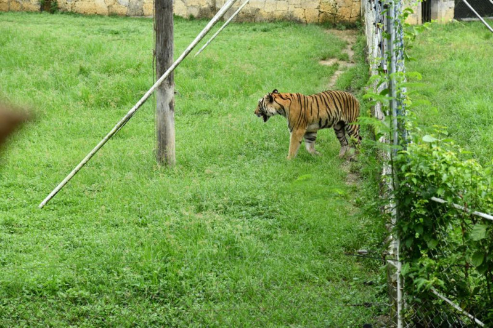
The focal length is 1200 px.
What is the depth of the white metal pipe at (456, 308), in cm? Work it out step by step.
Edge pixels: (430, 289), (486, 327)
Physical size ≈ 42.2 cm
Apparent size = sqrt((486 - 430)^2 + (327 - 289)^2) = 68 px
Distance = focal length * physical size / apparent size = 1200 * 42.2 / 68 = 744.7 cm
